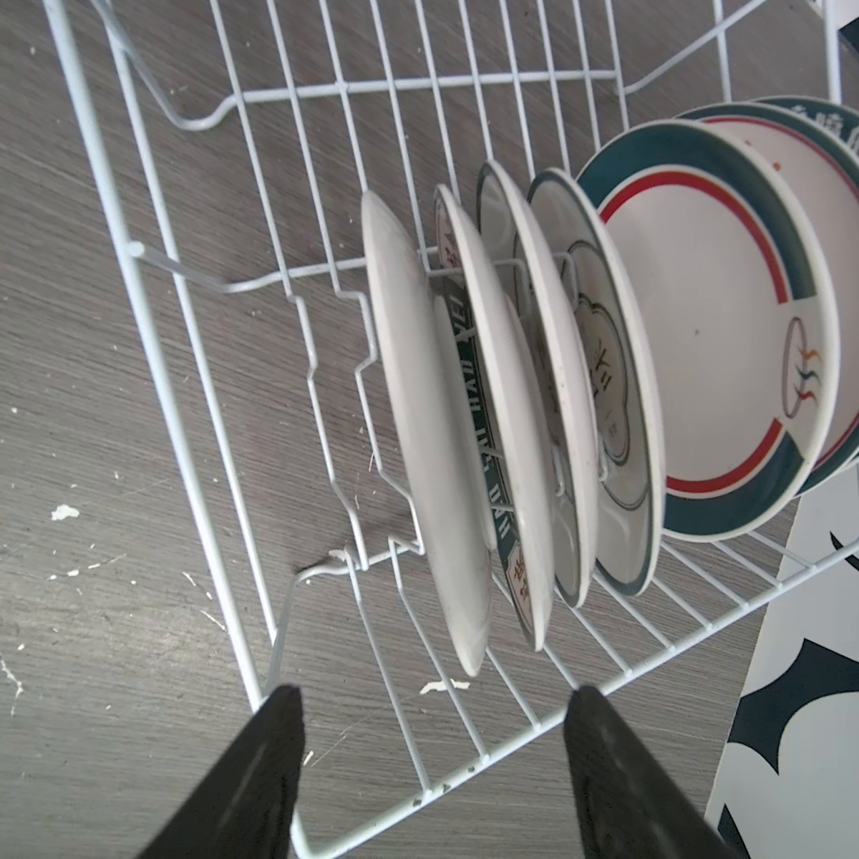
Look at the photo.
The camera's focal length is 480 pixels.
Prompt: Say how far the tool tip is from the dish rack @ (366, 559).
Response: about 19.7 centimeters

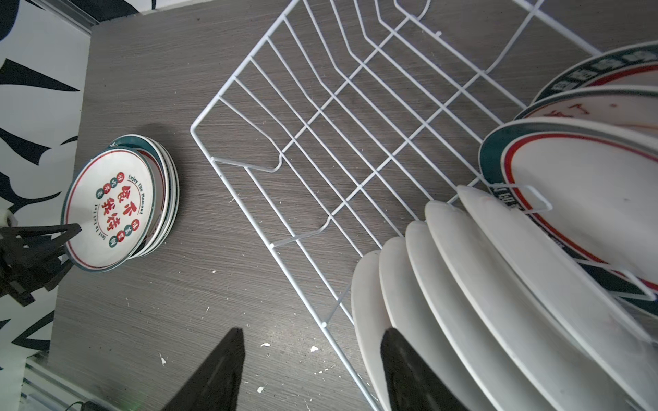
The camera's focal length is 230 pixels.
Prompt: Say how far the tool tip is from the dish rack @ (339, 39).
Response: about 36.8 centimeters

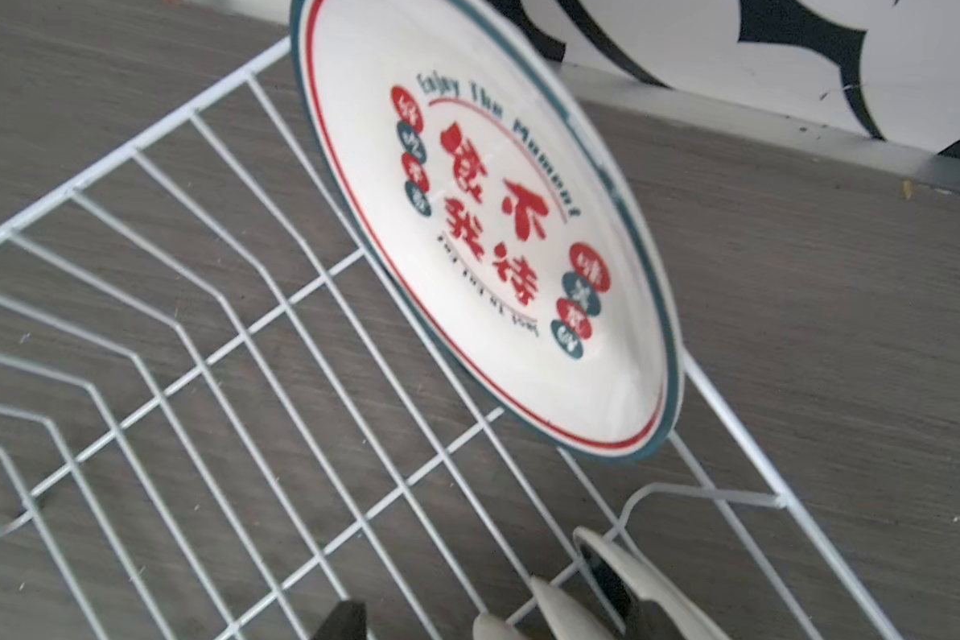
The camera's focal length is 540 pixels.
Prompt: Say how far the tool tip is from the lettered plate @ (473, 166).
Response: about 14.0 centimeters

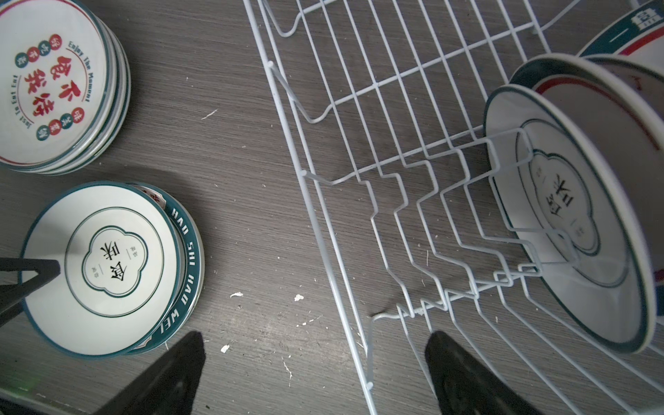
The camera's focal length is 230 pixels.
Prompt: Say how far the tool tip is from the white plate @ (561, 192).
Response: about 19.7 centimeters

